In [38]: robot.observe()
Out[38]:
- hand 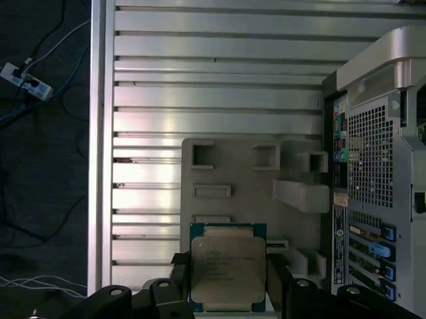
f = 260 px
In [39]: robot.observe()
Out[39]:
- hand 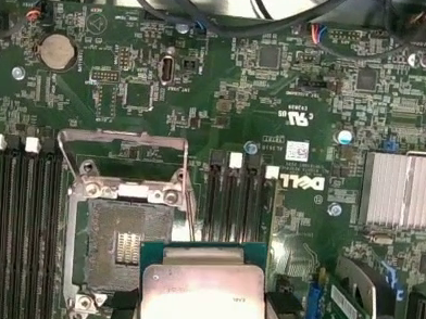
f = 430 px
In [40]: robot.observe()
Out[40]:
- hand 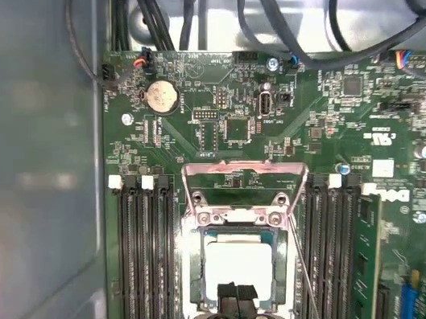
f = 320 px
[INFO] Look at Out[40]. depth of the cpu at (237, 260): 0.207 meters
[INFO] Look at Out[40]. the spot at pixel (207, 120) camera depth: 0.212 meters
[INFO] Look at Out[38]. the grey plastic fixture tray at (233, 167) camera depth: 0.403 meters
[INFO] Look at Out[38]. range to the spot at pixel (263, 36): 0.414 meters
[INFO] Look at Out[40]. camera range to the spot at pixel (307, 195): 0.208 meters
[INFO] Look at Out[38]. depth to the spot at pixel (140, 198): 0.405 meters
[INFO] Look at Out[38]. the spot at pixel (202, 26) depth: 0.411 meters
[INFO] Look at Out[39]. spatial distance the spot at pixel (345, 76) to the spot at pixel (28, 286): 0.230 meters
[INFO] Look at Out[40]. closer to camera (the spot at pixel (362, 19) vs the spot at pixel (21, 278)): the spot at pixel (21, 278)
